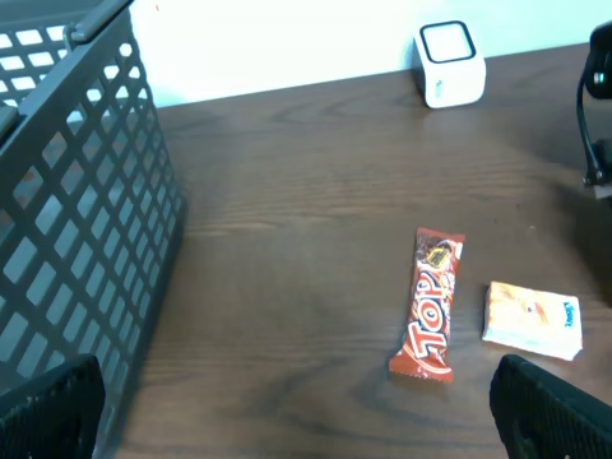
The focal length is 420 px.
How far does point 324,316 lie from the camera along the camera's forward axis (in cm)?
42.7

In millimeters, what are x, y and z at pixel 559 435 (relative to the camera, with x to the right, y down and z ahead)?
(44, 36, 73)

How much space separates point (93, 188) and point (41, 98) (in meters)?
0.08

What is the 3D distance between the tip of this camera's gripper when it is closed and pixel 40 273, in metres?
0.23

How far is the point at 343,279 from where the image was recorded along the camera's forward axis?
0.46 metres

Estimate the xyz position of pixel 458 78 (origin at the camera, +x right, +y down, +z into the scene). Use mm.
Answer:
(225, -223, 616)

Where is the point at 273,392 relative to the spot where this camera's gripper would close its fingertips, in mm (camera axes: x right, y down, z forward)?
(-27, 116, 286)

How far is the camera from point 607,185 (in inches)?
14.75

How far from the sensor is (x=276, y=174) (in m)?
0.59

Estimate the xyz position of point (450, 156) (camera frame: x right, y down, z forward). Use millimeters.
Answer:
(196, -100, 568)

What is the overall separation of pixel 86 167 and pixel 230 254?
229 mm

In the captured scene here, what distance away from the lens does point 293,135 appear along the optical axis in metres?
0.65

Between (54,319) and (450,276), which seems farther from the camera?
(450,276)

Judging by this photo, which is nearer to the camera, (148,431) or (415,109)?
(148,431)

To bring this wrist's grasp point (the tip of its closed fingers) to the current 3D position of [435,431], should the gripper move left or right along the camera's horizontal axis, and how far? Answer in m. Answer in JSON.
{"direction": "right", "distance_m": 0.110}

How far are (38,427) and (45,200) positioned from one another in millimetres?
216

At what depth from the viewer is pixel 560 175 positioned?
51.9cm

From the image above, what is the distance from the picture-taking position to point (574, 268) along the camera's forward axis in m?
0.43

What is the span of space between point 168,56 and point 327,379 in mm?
598

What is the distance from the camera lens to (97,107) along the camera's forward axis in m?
0.31

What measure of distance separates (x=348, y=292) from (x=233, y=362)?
0.14 m

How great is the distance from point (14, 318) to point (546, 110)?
680 mm

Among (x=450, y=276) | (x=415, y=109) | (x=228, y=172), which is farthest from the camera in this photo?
(x=415, y=109)

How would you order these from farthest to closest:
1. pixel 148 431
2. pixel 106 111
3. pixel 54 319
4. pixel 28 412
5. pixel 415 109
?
1. pixel 415 109
2. pixel 148 431
3. pixel 106 111
4. pixel 54 319
5. pixel 28 412

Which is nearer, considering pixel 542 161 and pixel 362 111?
pixel 542 161

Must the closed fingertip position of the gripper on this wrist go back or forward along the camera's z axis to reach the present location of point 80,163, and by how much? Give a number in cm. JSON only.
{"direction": "forward", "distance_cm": 19.4}

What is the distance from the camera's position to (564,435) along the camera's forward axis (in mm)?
72
